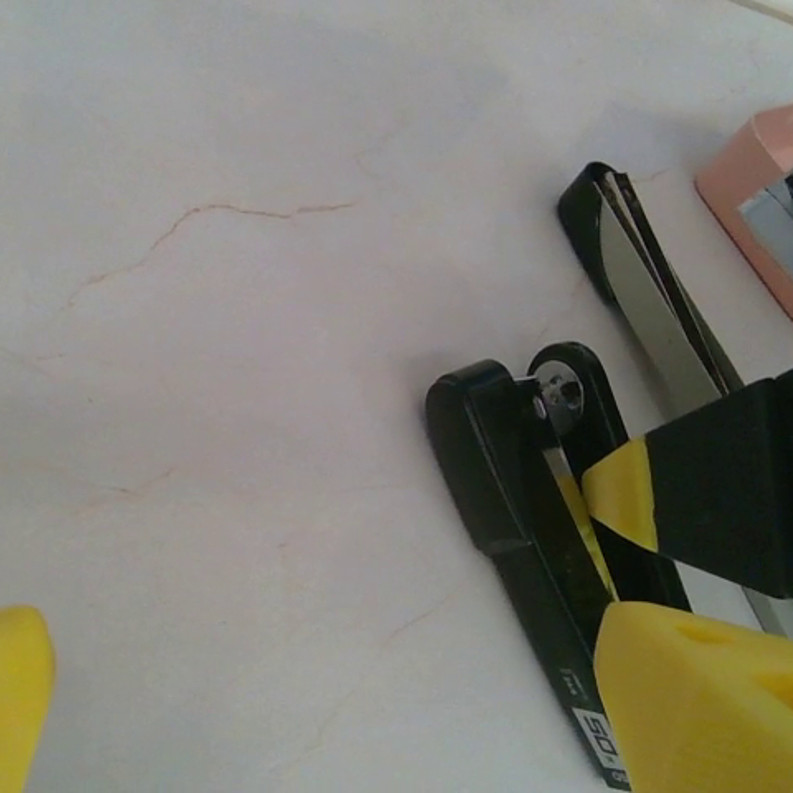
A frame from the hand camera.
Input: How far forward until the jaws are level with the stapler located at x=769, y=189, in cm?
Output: 13.0cm
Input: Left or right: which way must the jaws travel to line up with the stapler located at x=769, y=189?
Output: right
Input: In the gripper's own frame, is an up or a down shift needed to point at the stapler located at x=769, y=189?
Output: up
